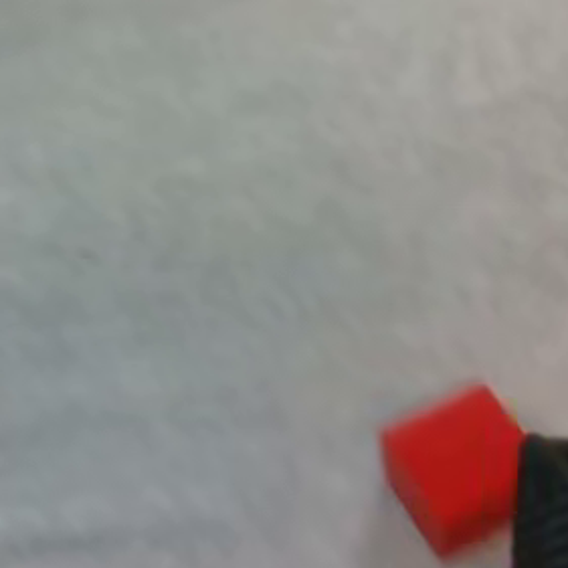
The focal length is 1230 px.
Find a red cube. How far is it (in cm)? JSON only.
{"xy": [451, 465], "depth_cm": 39.7}
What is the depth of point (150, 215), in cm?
53.3
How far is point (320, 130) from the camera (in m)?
0.537
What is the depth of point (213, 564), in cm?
43.8
